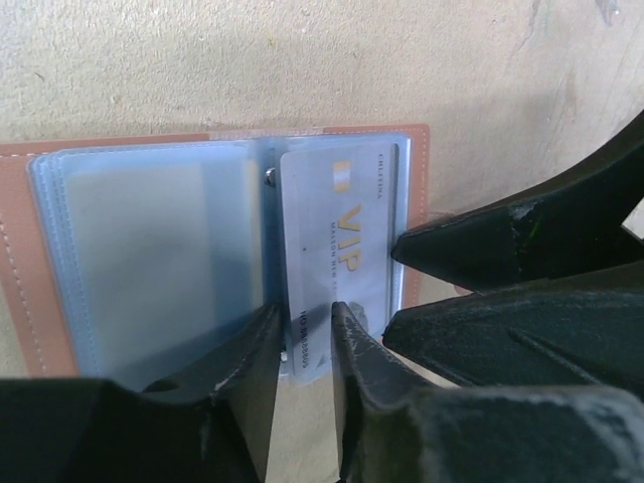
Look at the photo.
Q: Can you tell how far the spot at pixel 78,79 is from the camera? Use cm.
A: ~10.1 cm
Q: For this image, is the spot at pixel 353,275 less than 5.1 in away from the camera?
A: nope
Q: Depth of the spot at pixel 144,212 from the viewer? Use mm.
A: ~116 mm
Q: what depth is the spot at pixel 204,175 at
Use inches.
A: ~4.8 in
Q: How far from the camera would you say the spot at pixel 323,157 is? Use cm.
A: ~14.0 cm
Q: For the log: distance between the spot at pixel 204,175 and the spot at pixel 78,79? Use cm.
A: ~4.0 cm
